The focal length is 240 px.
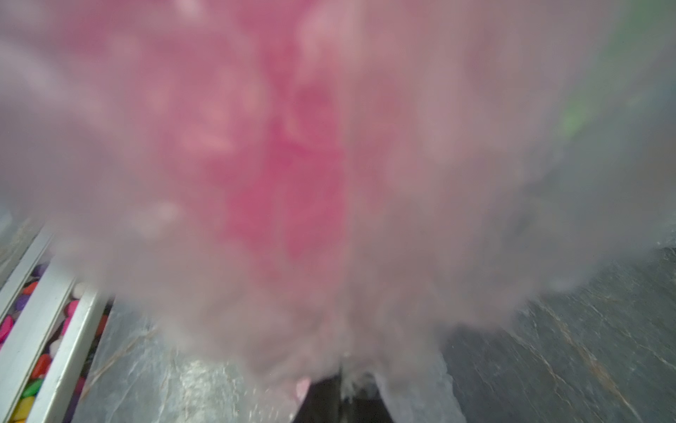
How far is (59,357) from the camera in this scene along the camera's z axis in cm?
13.4

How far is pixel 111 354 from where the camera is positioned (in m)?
0.135

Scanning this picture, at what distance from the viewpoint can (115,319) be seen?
0.146m

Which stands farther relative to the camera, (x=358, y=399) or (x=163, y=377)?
(x=163, y=377)

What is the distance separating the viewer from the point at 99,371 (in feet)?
0.425

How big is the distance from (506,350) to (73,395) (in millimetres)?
248

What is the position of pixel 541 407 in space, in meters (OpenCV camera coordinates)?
(0.115, 0.108, 0.135)

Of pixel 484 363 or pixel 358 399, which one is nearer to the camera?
pixel 358 399

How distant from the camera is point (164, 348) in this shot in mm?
138

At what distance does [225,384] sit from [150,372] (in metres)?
0.043

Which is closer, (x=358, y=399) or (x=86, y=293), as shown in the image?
(x=358, y=399)

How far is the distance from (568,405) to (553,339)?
0.035 metres

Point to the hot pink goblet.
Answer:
(285,164)

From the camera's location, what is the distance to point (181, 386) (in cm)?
12.8

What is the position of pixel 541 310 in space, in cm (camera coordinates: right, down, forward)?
(14.6, 7.0, 17.1)

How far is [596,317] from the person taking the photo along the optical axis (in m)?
0.171

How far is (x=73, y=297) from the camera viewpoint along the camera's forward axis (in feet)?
0.507

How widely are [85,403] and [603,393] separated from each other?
0.949 ft
